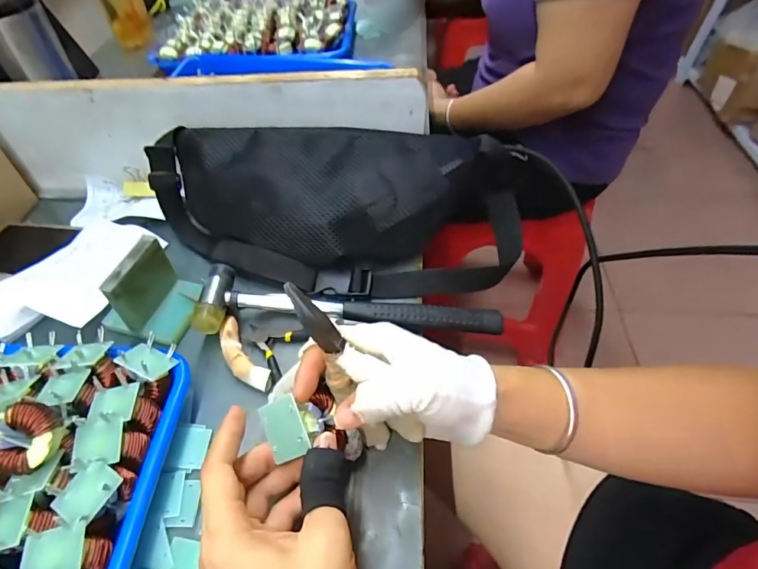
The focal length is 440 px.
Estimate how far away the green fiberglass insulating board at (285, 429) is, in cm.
25.8
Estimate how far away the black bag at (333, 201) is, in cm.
40.6
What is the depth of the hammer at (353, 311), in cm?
36.3
